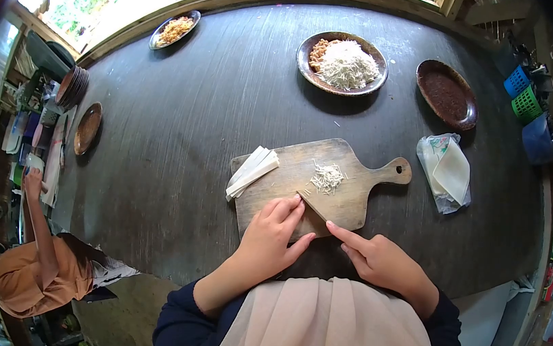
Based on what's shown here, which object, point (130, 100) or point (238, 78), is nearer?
point (238, 78)

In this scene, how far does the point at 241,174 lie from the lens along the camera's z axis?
1.171ft

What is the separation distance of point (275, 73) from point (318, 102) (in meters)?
0.119

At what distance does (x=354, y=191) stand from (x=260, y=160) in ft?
0.546

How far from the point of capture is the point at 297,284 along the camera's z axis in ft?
0.827

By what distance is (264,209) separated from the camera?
303 mm

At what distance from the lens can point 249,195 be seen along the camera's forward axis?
1.146ft

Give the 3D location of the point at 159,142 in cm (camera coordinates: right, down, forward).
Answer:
(-26.3, -7.3, 41.8)

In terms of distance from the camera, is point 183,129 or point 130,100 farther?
point 130,100

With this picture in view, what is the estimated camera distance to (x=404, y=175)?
32.2 centimetres

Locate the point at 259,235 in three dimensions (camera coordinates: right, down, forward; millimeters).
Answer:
(-22, 84, 270)

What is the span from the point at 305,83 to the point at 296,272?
1.185ft

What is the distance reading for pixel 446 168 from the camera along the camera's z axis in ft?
1.004

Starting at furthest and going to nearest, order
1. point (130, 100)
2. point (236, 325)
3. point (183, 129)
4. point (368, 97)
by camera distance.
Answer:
1. point (130, 100)
2. point (183, 129)
3. point (368, 97)
4. point (236, 325)

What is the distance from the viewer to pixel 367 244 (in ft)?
0.838

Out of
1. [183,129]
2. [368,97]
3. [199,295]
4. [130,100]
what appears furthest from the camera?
[130,100]

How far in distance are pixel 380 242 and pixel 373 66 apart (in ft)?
1.125

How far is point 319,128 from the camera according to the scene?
0.376 m

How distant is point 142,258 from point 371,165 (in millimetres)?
508

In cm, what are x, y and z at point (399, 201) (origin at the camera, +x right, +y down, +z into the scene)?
(22.2, 4.8, 32.9)

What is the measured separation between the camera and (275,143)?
38.1cm

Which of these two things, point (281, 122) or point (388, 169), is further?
point (281, 122)

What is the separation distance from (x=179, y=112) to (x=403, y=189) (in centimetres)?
49.4
